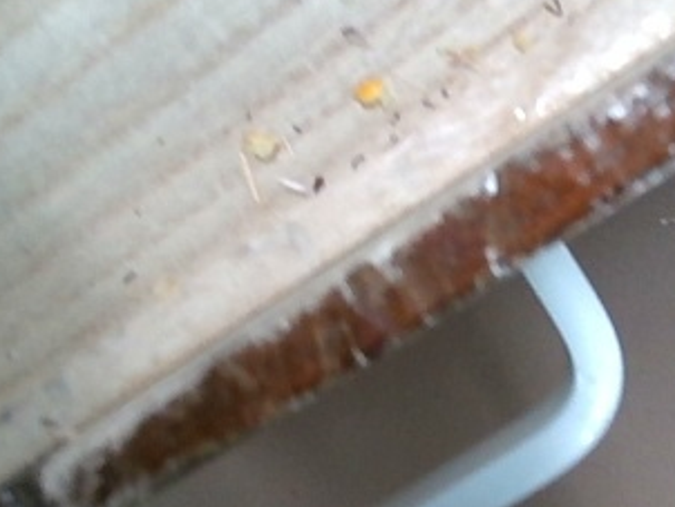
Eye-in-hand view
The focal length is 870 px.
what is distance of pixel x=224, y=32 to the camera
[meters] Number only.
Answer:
0.158
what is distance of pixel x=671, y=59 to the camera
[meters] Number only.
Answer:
0.083
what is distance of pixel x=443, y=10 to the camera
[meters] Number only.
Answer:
0.151
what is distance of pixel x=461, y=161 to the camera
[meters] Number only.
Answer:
0.115
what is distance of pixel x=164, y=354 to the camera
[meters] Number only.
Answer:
0.120
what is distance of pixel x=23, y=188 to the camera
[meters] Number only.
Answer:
0.166
